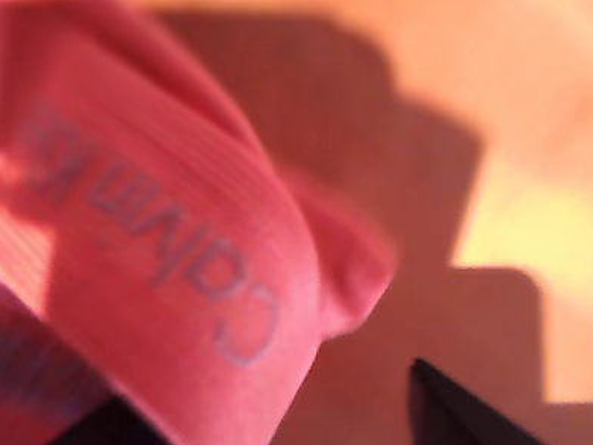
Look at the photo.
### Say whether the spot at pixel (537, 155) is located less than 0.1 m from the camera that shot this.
no

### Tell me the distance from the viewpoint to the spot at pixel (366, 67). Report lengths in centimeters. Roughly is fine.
15 cm

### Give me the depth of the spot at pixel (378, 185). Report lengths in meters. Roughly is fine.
0.15 m

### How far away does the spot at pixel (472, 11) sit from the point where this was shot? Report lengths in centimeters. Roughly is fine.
15 cm

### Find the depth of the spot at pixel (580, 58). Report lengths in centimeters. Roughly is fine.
15 cm

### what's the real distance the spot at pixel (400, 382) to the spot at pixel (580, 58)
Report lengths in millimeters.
79 mm

